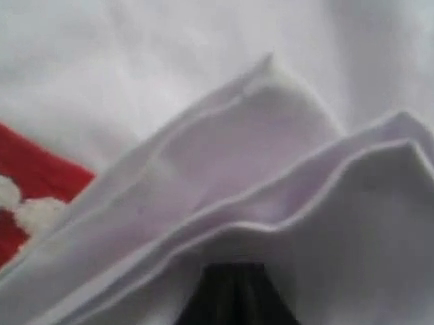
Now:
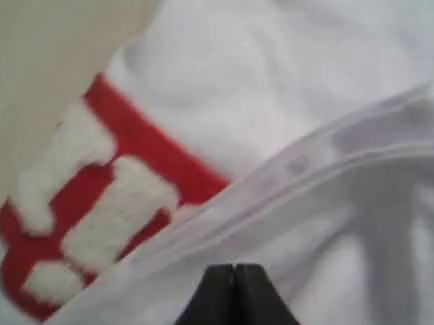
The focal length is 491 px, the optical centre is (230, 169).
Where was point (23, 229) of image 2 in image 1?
out of view
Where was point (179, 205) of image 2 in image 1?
[21, 201]
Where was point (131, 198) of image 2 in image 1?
out of view
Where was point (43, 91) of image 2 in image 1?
out of view
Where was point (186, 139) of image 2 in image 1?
[18, 121]
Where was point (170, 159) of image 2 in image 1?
[1, 147]
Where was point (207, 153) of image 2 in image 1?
[47, 135]
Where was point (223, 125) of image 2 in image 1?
[63, 98]
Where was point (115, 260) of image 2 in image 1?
out of view
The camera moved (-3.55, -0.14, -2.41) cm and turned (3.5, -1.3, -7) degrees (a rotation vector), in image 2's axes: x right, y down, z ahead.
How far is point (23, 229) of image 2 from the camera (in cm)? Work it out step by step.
In image 1: out of view, so can't triangulate
Depth ~ 15.8 cm
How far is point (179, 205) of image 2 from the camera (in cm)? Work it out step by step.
In image 1: (21, 201)
Lens distortion: small
Corrected for the turn = (21, 201) rotated by (-3.5, 1.3, 7) degrees = (29, 206)
Shift in x = 29 - 179 = -150 px
Pixels from centre = 29 - 230 = -201 px
Depth = (focal length * move right - pixels from centre * move ahead) / shift = (491 * (-3.55) - (-201) * (-2.41)) / (-150) = (-1743.05 - 484.41) / (-150) = -2227.46 / (-150) = 14.8 cm
